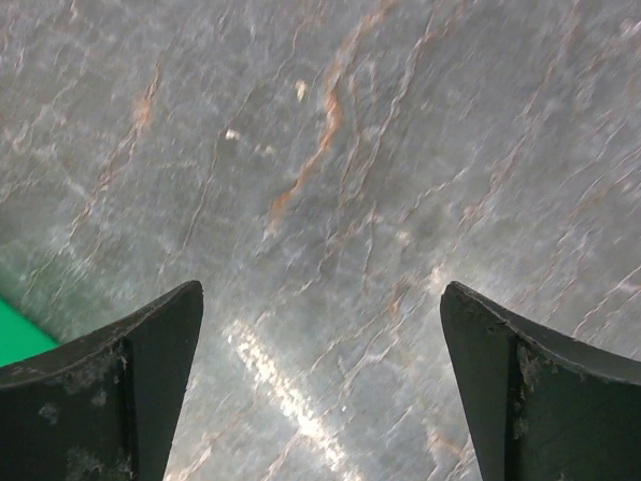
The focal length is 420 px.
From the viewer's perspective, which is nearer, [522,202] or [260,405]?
[522,202]

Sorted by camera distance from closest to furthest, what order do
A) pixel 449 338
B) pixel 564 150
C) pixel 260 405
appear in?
pixel 449 338, pixel 564 150, pixel 260 405

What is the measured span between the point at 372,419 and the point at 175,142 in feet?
0.662

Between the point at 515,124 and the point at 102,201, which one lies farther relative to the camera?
the point at 102,201

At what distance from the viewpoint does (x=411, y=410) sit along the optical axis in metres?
0.245

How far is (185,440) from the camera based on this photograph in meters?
0.261

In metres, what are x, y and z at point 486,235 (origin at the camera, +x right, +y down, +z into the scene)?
(0.094, -0.003, 0.235)

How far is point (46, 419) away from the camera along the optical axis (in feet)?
0.220

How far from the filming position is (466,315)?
0.125m

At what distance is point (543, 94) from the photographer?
0.228 metres

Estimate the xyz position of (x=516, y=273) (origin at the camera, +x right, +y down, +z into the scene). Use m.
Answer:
(0.110, 0.019, 0.234)

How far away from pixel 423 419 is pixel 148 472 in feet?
0.588

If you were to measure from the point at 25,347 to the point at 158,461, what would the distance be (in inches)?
7.22

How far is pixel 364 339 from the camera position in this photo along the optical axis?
0.246 meters

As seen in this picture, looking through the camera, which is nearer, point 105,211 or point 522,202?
point 522,202

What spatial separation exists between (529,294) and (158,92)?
246 millimetres

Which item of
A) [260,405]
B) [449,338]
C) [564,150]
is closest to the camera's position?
[449,338]

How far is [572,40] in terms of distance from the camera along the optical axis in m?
0.225

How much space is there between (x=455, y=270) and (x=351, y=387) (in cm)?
9.2

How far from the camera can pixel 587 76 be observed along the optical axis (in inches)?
8.87

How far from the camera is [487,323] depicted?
4.25 inches

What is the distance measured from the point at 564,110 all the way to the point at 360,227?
128 millimetres

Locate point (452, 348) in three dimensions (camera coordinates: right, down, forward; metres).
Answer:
(0.044, 0.036, 0.139)
